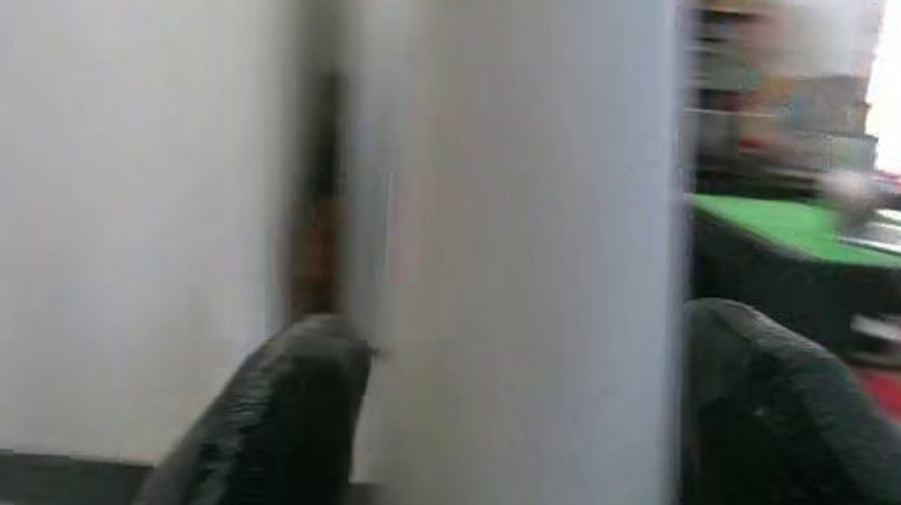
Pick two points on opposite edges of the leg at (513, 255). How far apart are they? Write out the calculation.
Physical size ≈ 3.0 cm
Edge pixels: (397, 253), (681, 259)
Size in pixels = √((681 − 397)² + (259 − 253)²) = 284 px
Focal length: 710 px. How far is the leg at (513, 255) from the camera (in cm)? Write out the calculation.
Depth = focal length × physical size / size in pixels = 710 × 3.0 / 284 = 7.5 cm
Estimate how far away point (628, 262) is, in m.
0.07
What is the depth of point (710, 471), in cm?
7.9
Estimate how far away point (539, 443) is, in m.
0.07
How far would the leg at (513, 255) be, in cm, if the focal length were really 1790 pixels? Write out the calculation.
Depth = focal length × physical size / size in pixels = 1790 × 3.0 / 284 = 18.9 cm
